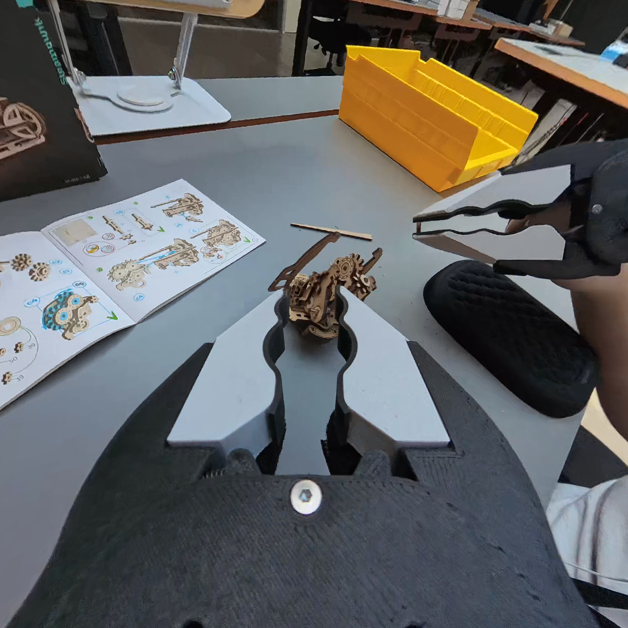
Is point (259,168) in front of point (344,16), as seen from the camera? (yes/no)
Yes
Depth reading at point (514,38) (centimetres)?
Roughly 325.8 cm
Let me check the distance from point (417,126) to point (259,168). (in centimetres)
Roughly 25.6 cm
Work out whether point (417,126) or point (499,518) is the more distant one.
Point (417,126)
